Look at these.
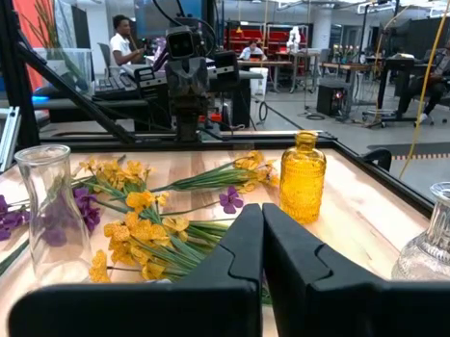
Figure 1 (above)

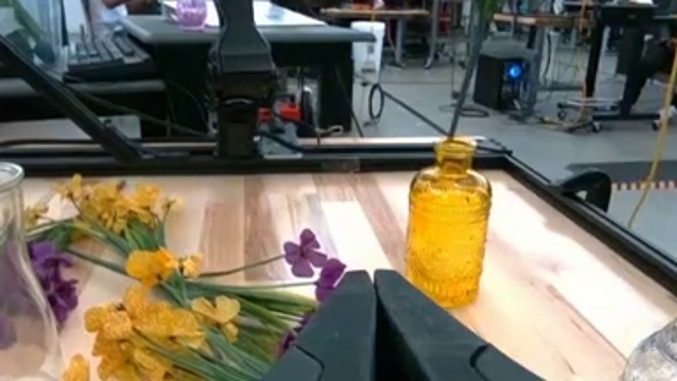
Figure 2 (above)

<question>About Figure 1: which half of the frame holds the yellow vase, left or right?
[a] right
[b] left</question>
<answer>[a] right</answer>
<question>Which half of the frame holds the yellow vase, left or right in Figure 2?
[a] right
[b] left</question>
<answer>[a] right</answer>
